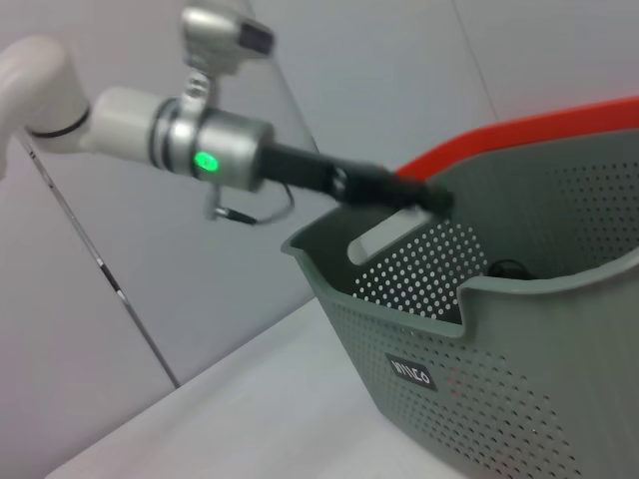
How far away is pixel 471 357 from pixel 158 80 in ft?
2.24

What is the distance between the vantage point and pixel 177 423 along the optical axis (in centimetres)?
79.9

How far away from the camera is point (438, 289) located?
64.8 cm

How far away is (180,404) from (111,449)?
10.4cm

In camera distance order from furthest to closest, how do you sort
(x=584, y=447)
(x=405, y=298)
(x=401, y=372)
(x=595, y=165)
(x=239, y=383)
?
1. (x=239, y=383)
2. (x=405, y=298)
3. (x=595, y=165)
4. (x=401, y=372)
5. (x=584, y=447)

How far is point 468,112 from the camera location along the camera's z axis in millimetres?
662

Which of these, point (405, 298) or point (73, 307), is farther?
point (73, 307)

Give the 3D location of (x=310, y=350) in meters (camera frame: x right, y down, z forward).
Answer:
(-0.021, 0.146, 0.810)

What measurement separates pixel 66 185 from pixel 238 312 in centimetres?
31.2

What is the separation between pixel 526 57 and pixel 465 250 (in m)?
0.20

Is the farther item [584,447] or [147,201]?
[147,201]

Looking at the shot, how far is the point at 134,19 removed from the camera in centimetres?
85.1

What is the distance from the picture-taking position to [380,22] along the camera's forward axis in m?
0.71

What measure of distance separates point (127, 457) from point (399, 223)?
19.10 inches

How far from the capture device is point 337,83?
2.753 feet

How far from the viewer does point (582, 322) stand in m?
0.28

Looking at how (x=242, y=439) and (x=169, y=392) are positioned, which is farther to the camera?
(x=169, y=392)

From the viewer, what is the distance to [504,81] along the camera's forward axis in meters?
0.60

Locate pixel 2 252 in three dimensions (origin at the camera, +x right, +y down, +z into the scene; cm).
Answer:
(-43.2, 1.5, 81.6)

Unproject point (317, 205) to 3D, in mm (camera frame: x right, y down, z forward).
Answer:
(-14, -61, 994)

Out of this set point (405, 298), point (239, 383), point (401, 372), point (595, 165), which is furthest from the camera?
point (239, 383)

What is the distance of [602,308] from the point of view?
26.7 centimetres

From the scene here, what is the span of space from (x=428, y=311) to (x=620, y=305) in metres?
0.38
